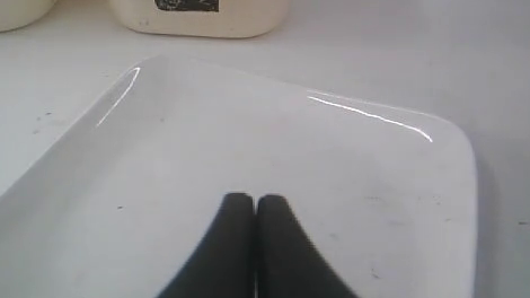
Prompt: Tell me the sideways offset of the white plate @ 288,140 relative to the end effector. Answer in cm.
Response: 2.6 cm right, approximately.

Prompt: Distance of the white plate @ 288,140 from the lens in cm?
Response: Close to 37.0 cm.

